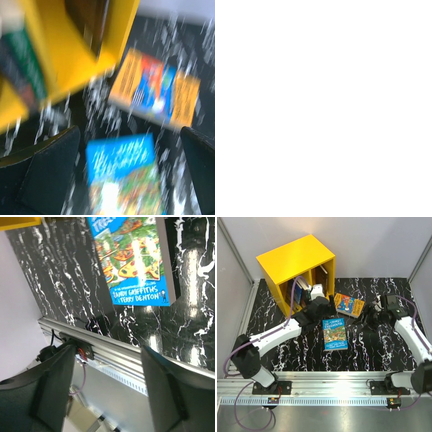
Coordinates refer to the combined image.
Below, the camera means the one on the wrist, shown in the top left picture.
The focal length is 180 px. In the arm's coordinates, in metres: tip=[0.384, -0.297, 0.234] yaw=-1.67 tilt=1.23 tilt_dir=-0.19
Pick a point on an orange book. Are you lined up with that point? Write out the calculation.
Orange book: pixel (155, 87)
Spot straight below the gripper: (104, 154)
Gap right in the image ~ 0.108 m
Gap up in the image ~ 0.157 m
Image right, in the arm's axes = (cos(yaw), sin(yaw)) = (cos(-1.67), sin(-1.67)) = (-0.099, -0.995)
Image up, in the arm's axes = (-sin(yaw), cos(yaw)) = (0.995, -0.099)
Move = gap right * image right + gap up * image up = 0.108 * (-0.099, -0.995) + 0.157 * (0.995, -0.099) = (0.146, -0.123) m
Goal = tip + move = (0.384, -0.297) + (0.146, -0.123) = (0.530, -0.420) m
Distance to move = sqrt(0.146**2 + (-0.123)**2) = 0.191 m
Lined up (within 0.02 m)? 0.191 >= 0.02, so no
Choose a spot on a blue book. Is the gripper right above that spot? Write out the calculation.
Blue book: pixel (124, 175)
Spot straight below the gripper: (104, 154)
Gap right in the image ~ 0.040 m
Gap up in the image ~ -0.036 m
Image right, in the arm's axes = (cos(yaw), sin(yaw)) = (cos(-1.67), sin(-1.67)) = (-0.099, -0.995)
Image up, in the arm's axes = (-sin(yaw), cos(yaw)) = (0.995, -0.099)
Move = gap right * image right + gap up * image up = 0.040 * (-0.099, -0.995) + (-0.036) * (0.995, -0.099) = (-0.040, -0.036) m
Goal = tip + move = (0.384, -0.297) + (-0.040, -0.036) = (0.344, -0.333) m
Distance to move = sqrt((-0.040)**2 + (-0.036)**2) = 0.054 m
Lined up (within 0.02 m)? 0.054 >= 0.02, so no
